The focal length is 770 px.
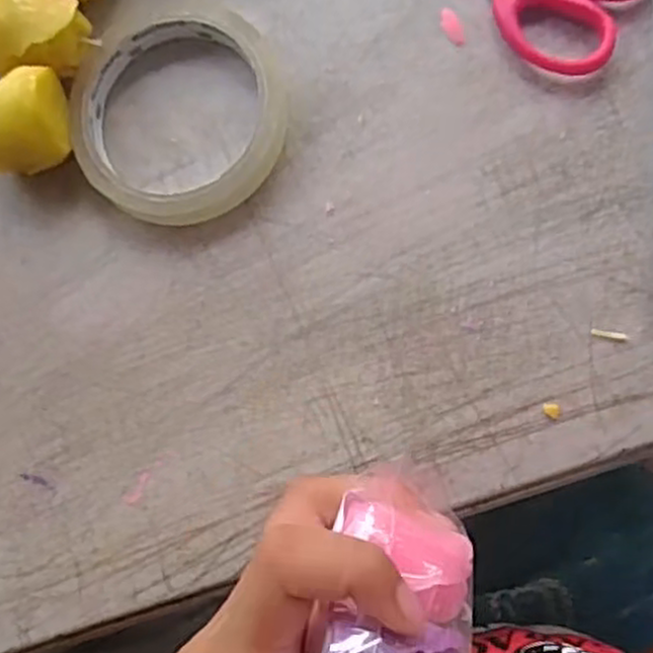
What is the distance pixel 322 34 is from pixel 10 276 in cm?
17.1

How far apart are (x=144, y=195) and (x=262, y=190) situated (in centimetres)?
5.0

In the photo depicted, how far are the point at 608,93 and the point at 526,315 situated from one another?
0.308ft

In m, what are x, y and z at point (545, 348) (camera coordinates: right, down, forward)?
(0.086, 0.010, 0.304)

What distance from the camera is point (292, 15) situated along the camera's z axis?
0.350 metres

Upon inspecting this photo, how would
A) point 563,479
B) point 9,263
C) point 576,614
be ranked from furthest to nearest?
point 576,614 > point 9,263 > point 563,479

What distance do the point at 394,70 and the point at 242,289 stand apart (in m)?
0.110

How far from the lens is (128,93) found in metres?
0.356

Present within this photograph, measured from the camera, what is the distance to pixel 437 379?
0.308 m

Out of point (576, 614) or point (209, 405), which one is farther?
point (576, 614)

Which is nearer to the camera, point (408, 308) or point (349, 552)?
point (349, 552)

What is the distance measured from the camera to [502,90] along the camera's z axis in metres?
0.325

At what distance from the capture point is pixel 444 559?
0.691 ft

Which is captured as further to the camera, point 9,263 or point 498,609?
point 498,609

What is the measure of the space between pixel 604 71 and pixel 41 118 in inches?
8.96

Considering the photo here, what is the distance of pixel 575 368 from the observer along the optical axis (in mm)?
301

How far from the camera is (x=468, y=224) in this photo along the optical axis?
1.042 feet

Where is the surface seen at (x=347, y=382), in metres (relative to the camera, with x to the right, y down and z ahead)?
(0.009, 0.024, 0.313)

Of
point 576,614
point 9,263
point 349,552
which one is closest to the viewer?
point 349,552

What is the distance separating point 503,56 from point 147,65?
153 mm

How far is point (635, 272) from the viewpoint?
0.304 m

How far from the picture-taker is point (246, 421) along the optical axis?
0.316 m

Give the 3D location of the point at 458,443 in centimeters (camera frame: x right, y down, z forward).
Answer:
(5.3, 4.8, 30.3)
